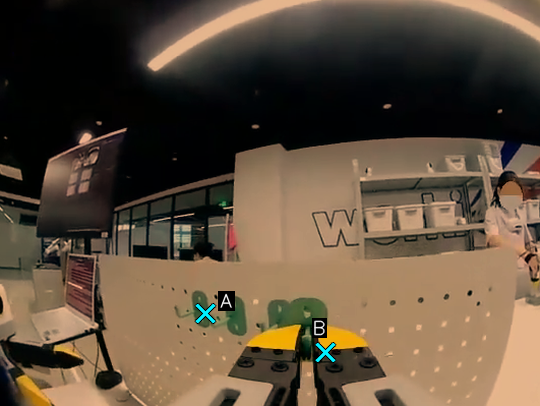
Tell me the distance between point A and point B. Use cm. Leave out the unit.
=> 19.0
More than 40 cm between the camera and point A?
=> No.
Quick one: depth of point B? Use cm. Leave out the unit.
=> 7.2
